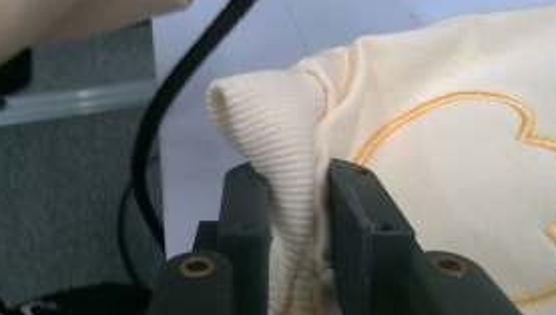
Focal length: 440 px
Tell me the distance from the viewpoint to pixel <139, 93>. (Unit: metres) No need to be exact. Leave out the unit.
1.18
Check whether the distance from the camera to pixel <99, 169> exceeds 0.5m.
Yep
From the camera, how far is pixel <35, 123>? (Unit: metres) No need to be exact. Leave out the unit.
1.08
